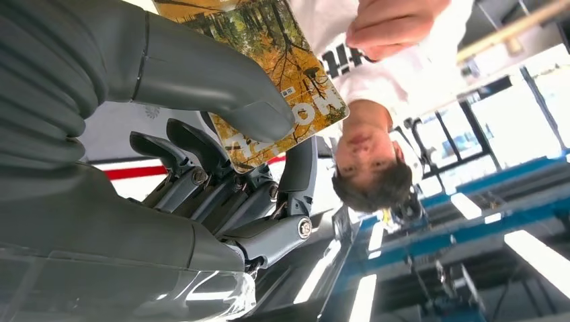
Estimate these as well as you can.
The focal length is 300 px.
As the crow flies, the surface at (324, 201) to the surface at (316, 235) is 0.9 meters.
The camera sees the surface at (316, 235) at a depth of 7.4 meters.
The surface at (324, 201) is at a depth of 7.4 meters.
